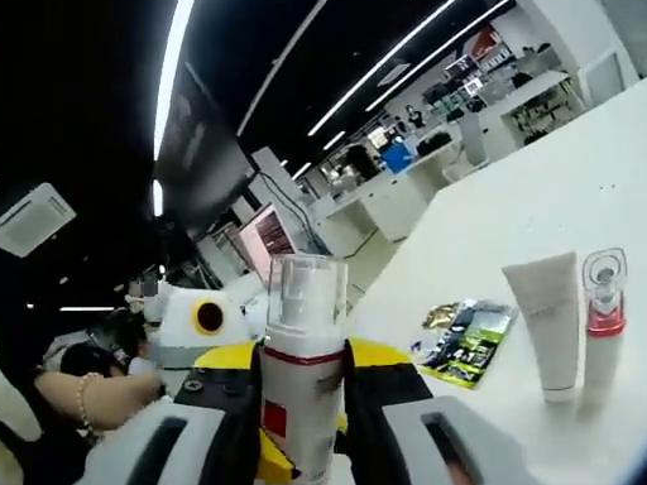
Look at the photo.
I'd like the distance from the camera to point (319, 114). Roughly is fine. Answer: 481 cm
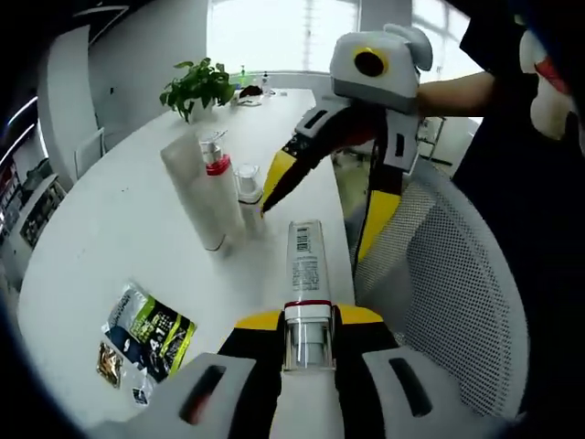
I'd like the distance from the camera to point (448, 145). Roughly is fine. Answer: 207 cm
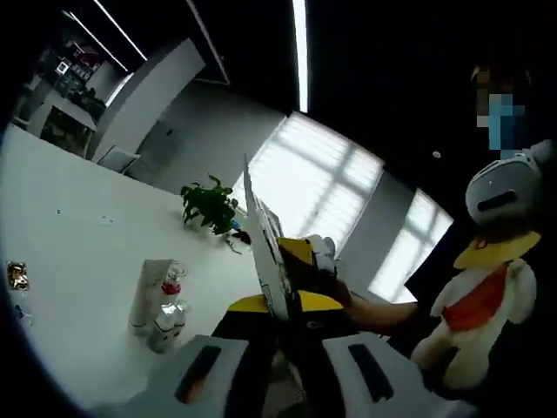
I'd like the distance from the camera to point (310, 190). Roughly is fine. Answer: 263 cm
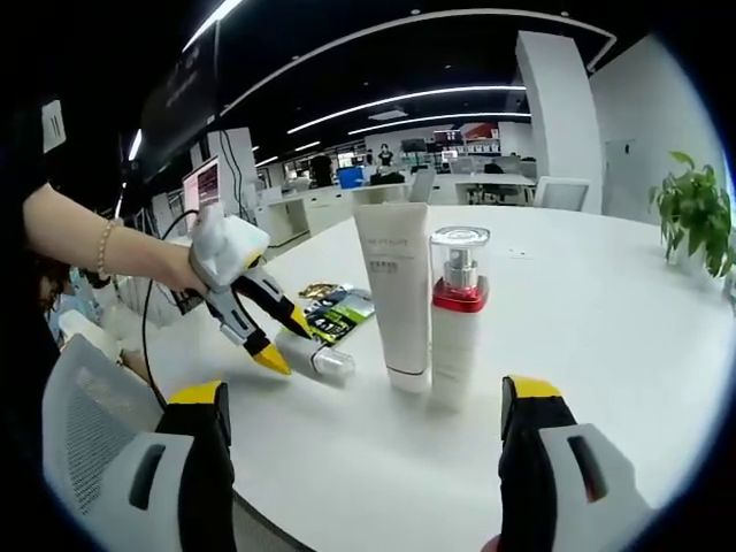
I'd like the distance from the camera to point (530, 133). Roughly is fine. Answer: 426 cm
